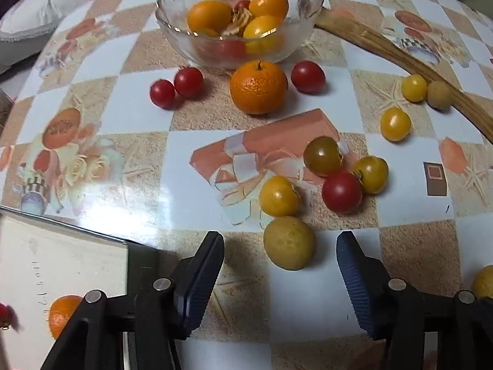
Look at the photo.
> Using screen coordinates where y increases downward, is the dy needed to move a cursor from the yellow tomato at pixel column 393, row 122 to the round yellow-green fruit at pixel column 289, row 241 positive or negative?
Positive.
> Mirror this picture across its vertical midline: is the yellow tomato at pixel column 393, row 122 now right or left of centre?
Left.
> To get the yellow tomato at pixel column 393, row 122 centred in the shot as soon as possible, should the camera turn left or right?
Right.
